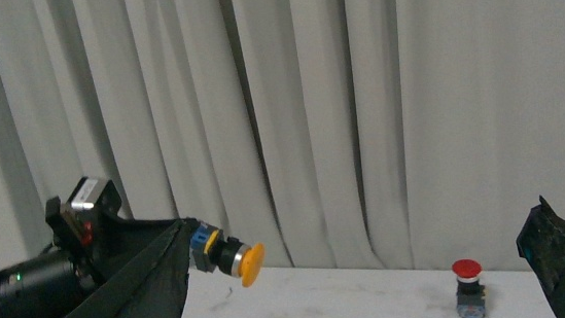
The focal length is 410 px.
Prompt: fingertips—the button at pixel [232, 257] distance, in cm? Round it. Return JSON.
Response: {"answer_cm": 27}

